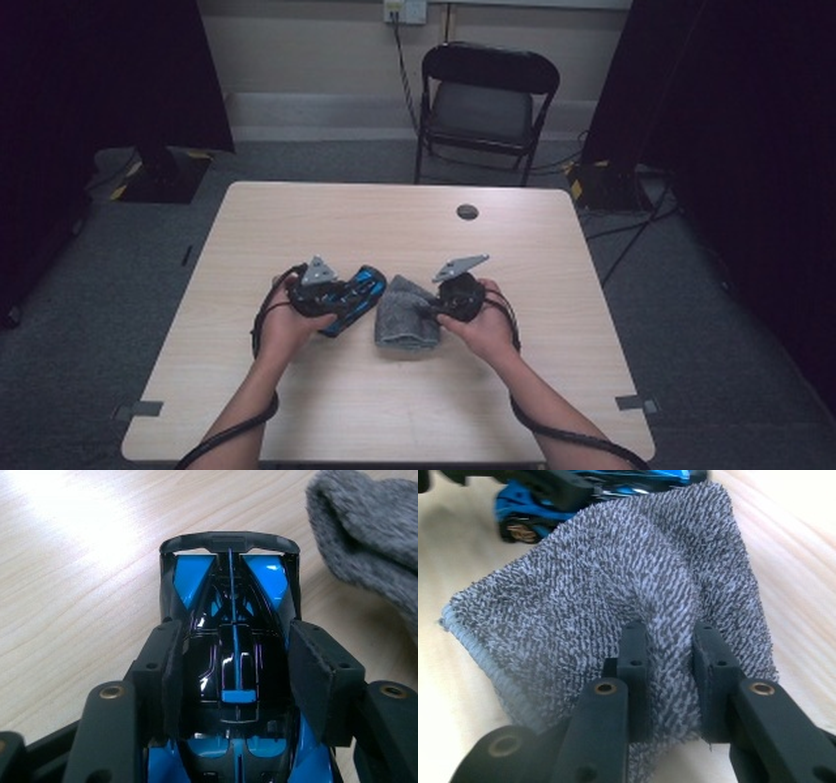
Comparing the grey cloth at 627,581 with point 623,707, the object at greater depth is the grey cloth at 627,581.
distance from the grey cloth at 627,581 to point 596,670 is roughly 2.9 cm
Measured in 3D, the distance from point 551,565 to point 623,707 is 6.0 cm.
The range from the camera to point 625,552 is 9.2 cm.
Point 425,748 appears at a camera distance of 15.0 cm.
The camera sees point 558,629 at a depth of 9.0 cm.
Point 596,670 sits 8.6 cm from the camera.
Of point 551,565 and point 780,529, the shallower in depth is point 551,565.
